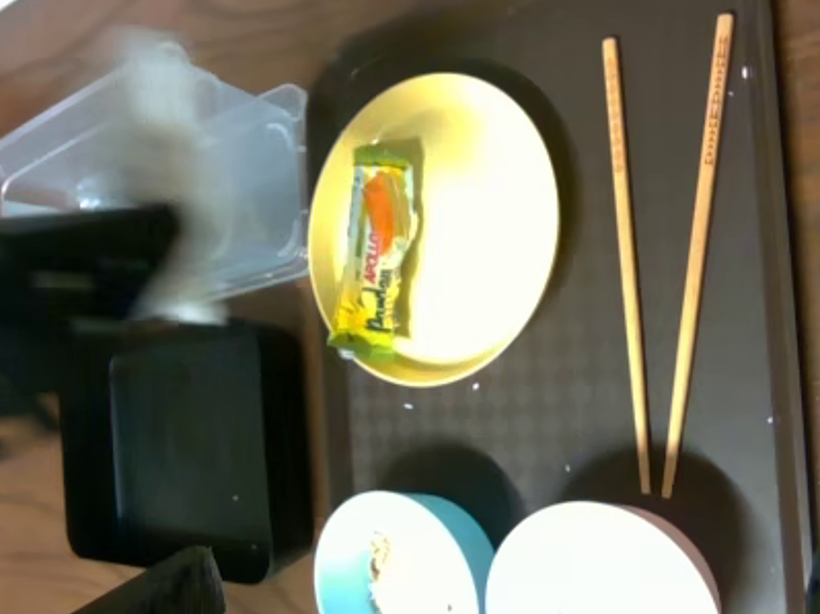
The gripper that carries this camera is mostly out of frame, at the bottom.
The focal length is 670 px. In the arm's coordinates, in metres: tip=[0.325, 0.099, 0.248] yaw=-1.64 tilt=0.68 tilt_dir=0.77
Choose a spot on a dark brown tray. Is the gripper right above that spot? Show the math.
Dark brown tray: at (510, 440)
Where the gripper would land: (784, 438)
Error right in the picture: about -0.149 m
Error up in the picture: about -0.010 m
Picture right, in the arm's axes = (cos(yaw), sin(yaw)) = (cos(-1.64), sin(-1.64)) = (-0.069, -0.998)
Picture up, in the arm's axes = (-sin(yaw), cos(yaw)) = (0.998, -0.069)
Move = error right * picture right + error up * picture up = -0.149 * (-0.069, -0.998) + (-0.010) * (0.998, -0.069) = (0.000, 0.149) m
Goal = tip + move = (0.325, 0.099) + (0.000, 0.149) = (0.325, 0.248) m
Length of the move = sqrt(0.000^2 + 0.149^2) = 0.149 m
Lined up (within 0.02 m)? 0.149 >= 0.02, so no
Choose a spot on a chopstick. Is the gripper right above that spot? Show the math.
Chopstick: at (611, 42)
Where the gripper would land: (784, 438)
Error right in the picture: about -0.083 m
Error up in the picture: about 0.204 m
Picture right, in the arm's axes = (cos(yaw), sin(yaw)) = (cos(-1.64), sin(-1.64)) = (-0.069, -0.998)
Picture up, in the arm's axes = (-sin(yaw), cos(yaw)) = (0.998, -0.069)
Move = error right * picture right + error up * picture up = -0.083 * (-0.069, -0.998) + 0.204 * (0.998, -0.069) = (0.209, 0.069) m
Goal = tip + move = (0.325, 0.099) + (0.209, 0.069) = (0.534, 0.168) m
Length of the move = sqrt(0.209^2 + 0.069^2) = 0.220 m
Lined up (within 0.02 m)? 0.220 >= 0.02, so no
